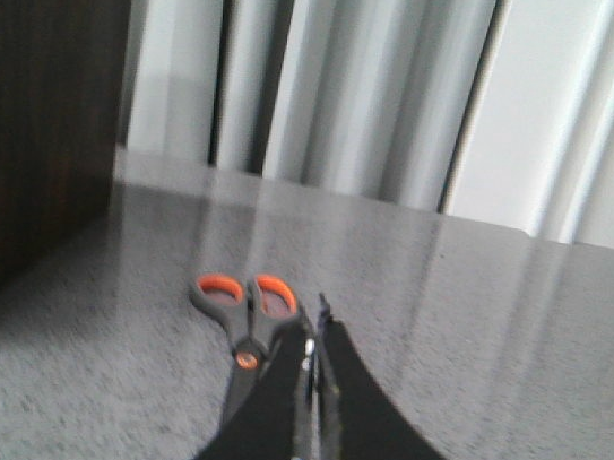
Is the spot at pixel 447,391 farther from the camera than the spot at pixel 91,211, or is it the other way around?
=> the spot at pixel 91,211
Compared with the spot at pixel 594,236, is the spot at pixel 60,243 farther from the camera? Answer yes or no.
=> no
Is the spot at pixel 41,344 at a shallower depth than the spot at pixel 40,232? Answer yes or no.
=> yes
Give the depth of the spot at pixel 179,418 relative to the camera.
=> 0.278 m
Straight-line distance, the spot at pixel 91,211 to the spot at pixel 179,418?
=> 0.259 m
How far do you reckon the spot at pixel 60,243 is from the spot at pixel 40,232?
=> 0.042 m
